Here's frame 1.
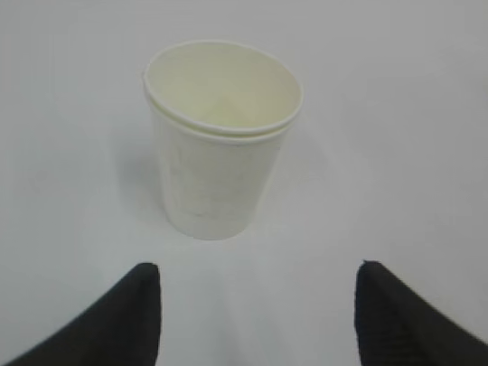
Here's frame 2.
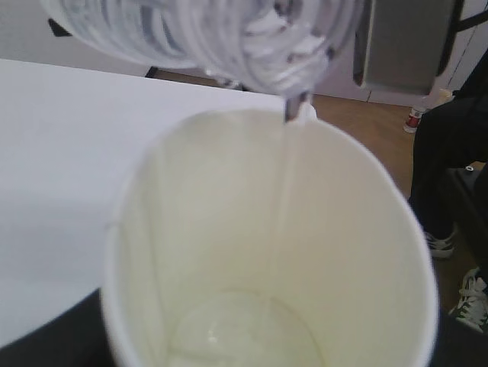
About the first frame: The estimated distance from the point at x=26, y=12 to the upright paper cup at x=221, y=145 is 29.7 cm.
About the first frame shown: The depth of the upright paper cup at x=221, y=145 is 18.3 cm.
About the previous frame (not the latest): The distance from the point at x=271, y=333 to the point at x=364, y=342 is 10.5 cm.
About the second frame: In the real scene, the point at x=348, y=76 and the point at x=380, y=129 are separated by 38.2 cm, point to point.
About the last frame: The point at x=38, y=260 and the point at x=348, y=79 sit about 213.7 cm from each other.
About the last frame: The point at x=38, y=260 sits 25.8 cm from the camera.
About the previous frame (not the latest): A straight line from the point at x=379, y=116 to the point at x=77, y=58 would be 23.9 cm long.
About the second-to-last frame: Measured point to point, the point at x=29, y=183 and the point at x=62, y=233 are 4.3 cm apart.
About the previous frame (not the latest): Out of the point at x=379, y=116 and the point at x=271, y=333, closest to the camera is the point at x=271, y=333.
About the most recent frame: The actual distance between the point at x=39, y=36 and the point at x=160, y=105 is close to 62.6 cm.
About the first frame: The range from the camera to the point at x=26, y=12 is 38.4 cm.
